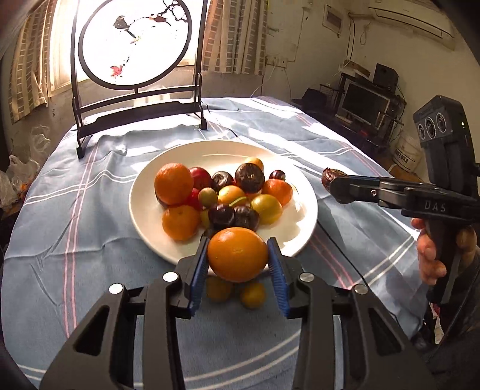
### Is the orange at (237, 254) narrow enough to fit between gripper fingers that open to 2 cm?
No.

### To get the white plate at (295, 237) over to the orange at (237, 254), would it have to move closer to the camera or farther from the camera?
Closer.

